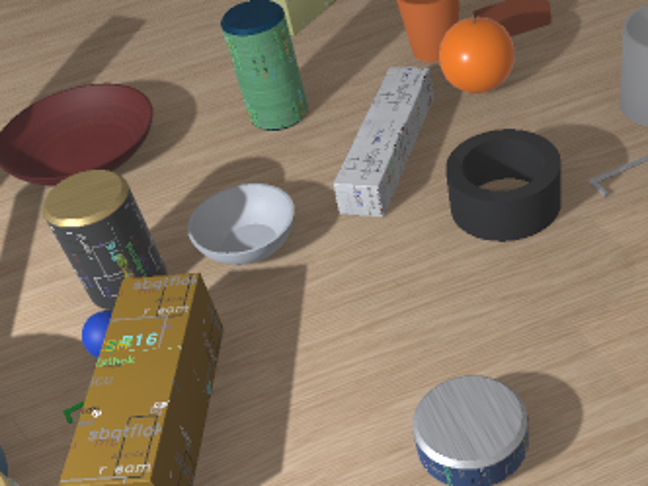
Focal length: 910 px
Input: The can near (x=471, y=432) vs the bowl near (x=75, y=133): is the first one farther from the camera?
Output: no
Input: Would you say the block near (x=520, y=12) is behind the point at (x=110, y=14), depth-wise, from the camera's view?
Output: no
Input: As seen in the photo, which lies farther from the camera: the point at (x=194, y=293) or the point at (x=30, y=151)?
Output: point at (x=30, y=151)
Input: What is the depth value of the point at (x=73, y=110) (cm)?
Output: 110.0
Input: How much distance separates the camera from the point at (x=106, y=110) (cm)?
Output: 109.5
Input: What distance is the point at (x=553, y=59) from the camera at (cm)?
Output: 103.4
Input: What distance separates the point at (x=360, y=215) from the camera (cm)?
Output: 89.8
